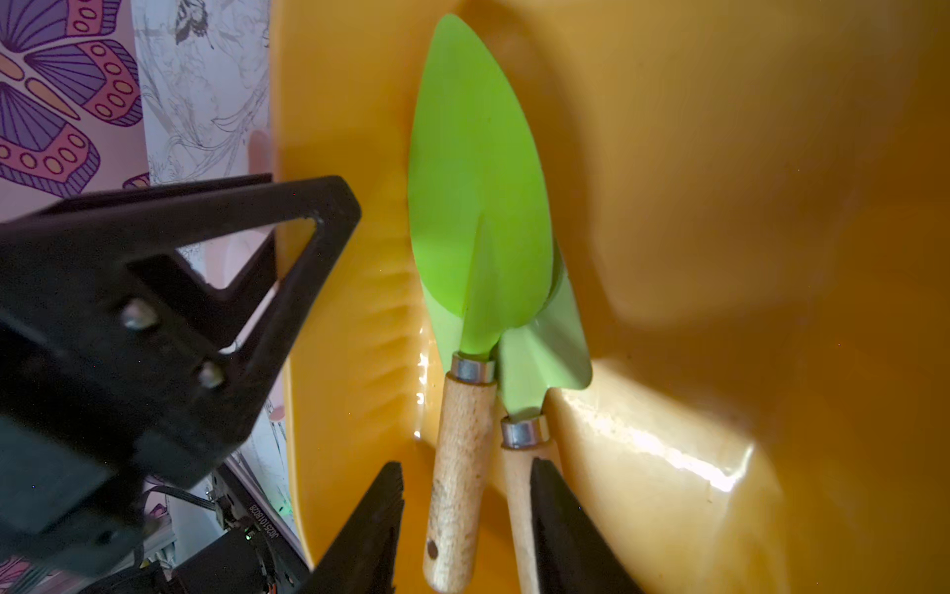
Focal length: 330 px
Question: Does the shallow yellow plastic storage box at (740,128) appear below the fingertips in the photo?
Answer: No

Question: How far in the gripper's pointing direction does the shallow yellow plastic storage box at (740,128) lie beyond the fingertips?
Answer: 1.4 inches

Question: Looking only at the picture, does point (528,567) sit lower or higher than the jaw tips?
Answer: Lower

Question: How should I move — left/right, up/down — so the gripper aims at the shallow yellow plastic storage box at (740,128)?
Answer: Right: 2.9 inches, up: 3.3 inches

